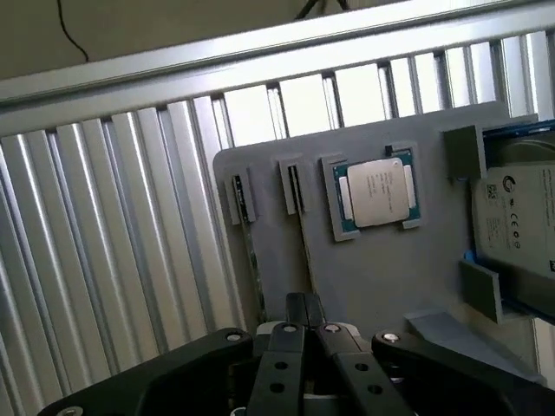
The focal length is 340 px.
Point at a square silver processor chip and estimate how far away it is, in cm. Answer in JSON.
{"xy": [376, 181], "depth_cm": 22.7}
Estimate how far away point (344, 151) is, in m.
0.239
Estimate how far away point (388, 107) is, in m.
0.244
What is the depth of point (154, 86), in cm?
23.9
